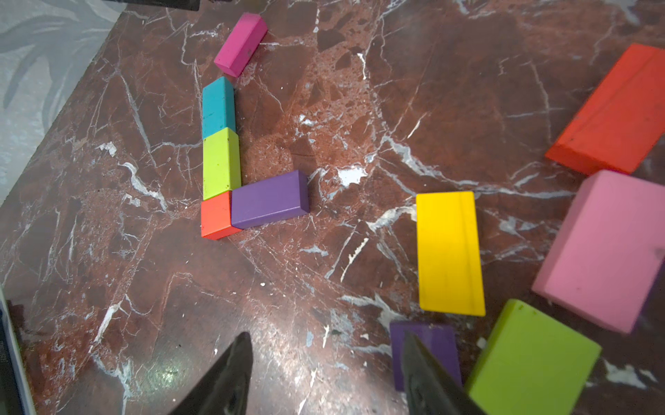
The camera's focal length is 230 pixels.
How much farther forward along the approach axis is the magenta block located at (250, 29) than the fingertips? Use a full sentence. Only counting the approach direction, the magenta block located at (250, 29) is forward of the fingertip plane by 22.5cm.
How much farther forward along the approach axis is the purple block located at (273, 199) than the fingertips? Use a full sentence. Only counting the approach direction, the purple block located at (273, 199) is forward of the fingertip plane by 9.3cm.
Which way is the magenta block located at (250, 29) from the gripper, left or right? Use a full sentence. To grasp the magenta block located at (250, 29), the jaws have to slide left.
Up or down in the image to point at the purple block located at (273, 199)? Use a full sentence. From the wrist cam's viewpoint, getting the tool on the purple block located at (273, 199) means going up.
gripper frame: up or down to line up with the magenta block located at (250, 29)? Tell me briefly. The gripper should go up.
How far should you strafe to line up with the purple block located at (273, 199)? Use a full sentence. Laterally, the purple block located at (273, 199) lies away from the gripper tips by 3.9cm to the left.
